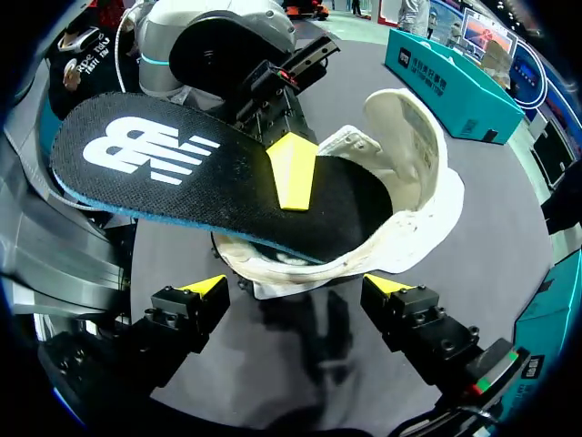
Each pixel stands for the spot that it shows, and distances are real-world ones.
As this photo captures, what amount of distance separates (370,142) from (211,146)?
4.53 inches

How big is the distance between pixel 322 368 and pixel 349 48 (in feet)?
2.880

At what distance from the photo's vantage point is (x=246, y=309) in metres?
0.182

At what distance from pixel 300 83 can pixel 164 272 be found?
26.4 centimetres

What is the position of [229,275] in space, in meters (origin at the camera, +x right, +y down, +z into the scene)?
(-0.074, 0.075, 0.200)

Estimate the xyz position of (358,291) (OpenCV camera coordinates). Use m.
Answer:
(0.068, 0.088, 0.184)

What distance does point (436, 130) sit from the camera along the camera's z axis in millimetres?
71

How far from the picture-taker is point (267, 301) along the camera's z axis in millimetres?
186

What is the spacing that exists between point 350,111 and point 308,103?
82mm

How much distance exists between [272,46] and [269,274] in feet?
0.528

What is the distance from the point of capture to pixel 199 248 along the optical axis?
21.7 cm

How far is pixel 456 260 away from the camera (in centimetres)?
18.3

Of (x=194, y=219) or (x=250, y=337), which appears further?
(x=250, y=337)

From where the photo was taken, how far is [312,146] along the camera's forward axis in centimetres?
10.4

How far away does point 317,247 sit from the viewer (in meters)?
0.110

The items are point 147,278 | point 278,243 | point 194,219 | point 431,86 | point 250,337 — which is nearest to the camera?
point 194,219

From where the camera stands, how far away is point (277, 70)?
0.353ft

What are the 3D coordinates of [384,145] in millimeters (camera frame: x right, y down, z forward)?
(70, -50, 133)

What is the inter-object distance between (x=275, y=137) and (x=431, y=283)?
0.231 m

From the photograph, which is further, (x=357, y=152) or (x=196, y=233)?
(x=196, y=233)

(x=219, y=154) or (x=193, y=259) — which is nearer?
(x=219, y=154)

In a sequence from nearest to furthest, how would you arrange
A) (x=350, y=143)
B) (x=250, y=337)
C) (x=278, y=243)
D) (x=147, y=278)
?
(x=278, y=243) < (x=350, y=143) < (x=250, y=337) < (x=147, y=278)

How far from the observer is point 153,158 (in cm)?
5.6
